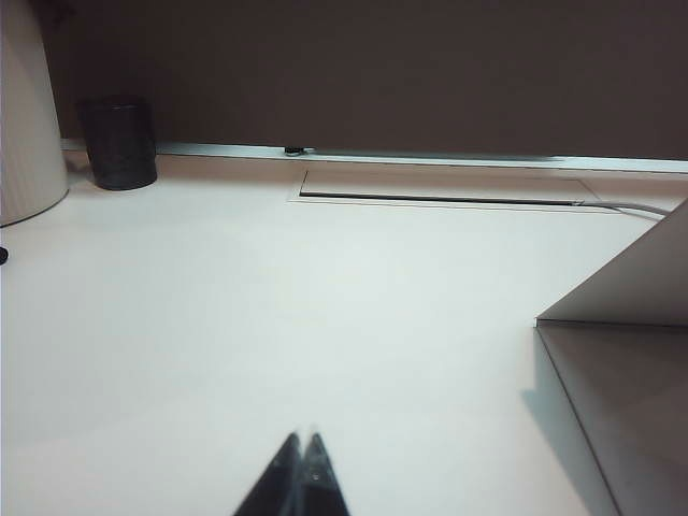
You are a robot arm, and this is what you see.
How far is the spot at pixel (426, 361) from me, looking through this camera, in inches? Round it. 13
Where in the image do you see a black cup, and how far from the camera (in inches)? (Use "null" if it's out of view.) (122, 142), 22 in
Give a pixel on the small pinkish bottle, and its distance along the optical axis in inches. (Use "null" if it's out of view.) null
